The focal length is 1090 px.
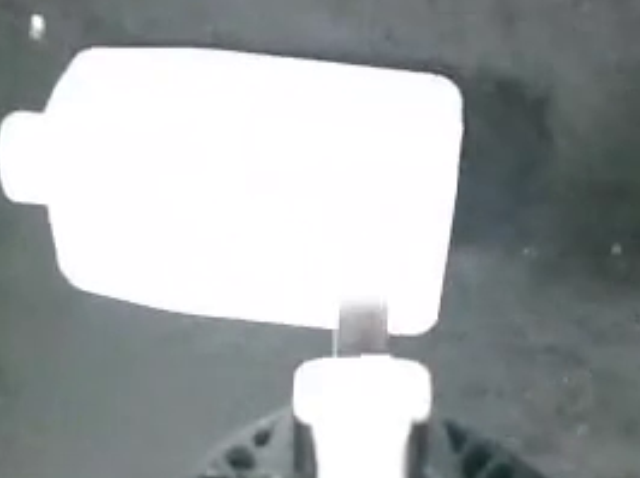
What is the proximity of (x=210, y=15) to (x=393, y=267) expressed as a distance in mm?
38

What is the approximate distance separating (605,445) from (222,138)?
89 mm

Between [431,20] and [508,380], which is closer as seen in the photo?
[431,20]

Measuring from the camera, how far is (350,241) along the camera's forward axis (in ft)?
0.430

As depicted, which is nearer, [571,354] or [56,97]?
[56,97]

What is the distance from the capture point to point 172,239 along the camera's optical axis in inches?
5.35

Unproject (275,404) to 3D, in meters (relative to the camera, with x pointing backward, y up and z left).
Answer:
(-0.183, -0.028, 0.007)

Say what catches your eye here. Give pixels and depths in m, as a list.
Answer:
- white outlet block (258,186): 0.130 m

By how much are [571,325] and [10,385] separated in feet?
0.311

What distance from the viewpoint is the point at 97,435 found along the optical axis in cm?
19.6

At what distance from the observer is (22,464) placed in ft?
0.674

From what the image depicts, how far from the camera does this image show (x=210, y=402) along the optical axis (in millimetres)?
185

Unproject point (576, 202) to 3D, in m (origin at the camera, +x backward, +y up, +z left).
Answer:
(-0.146, 0.005, -0.035)

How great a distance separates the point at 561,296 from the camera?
0.157m

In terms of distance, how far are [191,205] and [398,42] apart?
32 millimetres

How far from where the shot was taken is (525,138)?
14.0 centimetres

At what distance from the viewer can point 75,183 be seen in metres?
0.138

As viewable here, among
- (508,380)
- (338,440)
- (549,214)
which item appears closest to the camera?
(338,440)
